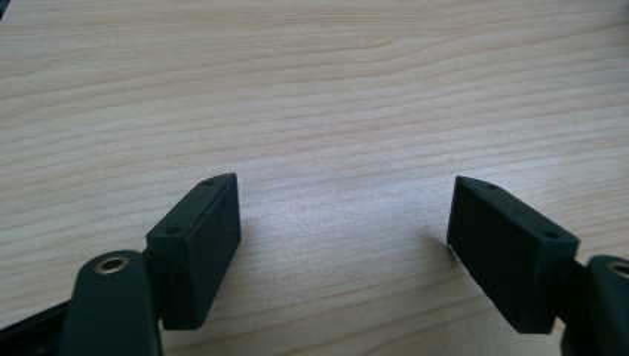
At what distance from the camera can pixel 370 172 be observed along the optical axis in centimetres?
12.6

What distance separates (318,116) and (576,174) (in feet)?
0.353

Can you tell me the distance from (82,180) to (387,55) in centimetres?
14.2

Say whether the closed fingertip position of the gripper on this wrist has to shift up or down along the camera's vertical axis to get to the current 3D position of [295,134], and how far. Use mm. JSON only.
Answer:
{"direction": "up", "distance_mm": 26}

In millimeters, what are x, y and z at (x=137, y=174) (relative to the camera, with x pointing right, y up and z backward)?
(-68, 2, -122)

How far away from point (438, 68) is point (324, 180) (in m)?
0.083

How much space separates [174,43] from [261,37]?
42 mm

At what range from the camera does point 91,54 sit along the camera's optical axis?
15.1cm

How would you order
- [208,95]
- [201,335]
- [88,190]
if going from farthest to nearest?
[208,95], [88,190], [201,335]

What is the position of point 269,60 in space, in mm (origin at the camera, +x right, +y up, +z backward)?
(-22, 56, -153)

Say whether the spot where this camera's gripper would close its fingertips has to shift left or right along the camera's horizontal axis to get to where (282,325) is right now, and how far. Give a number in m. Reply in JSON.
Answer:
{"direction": "left", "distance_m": 0.019}

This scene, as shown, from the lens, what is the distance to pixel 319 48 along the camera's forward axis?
15.7 centimetres

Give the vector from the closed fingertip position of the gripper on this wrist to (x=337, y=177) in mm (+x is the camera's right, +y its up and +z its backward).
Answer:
(-1, 8, -11)

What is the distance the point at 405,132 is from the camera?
0.136 metres

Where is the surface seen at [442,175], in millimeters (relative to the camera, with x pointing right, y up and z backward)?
(51, 1, -127)

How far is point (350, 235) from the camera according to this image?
0.374 feet

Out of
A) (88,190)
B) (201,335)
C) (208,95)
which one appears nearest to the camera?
(201,335)

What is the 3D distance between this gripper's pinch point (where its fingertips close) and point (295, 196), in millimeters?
18

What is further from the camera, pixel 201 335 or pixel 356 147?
pixel 356 147

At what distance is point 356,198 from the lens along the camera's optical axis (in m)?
0.121

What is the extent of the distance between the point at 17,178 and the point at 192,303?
0.341 ft

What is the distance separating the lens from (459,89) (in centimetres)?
14.8

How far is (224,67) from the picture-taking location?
0.490 feet

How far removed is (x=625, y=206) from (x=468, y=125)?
0.212 feet

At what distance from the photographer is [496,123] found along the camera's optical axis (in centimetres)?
14.0

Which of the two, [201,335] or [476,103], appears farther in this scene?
[476,103]

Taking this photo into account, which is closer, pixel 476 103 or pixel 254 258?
pixel 254 258
